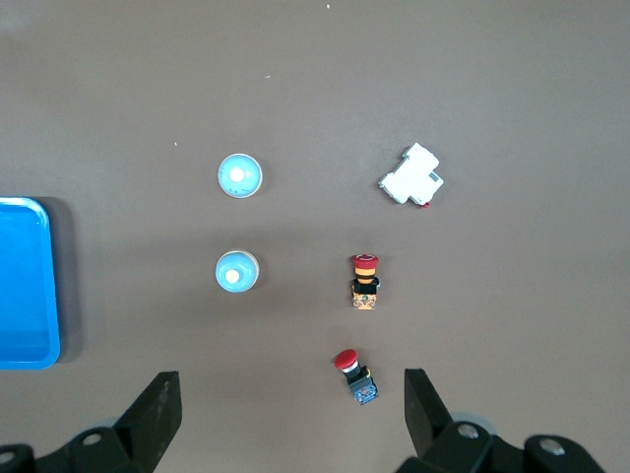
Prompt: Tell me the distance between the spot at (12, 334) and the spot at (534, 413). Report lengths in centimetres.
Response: 84.1

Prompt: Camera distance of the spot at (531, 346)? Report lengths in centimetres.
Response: 58.7

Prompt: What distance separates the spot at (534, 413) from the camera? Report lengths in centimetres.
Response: 60.1

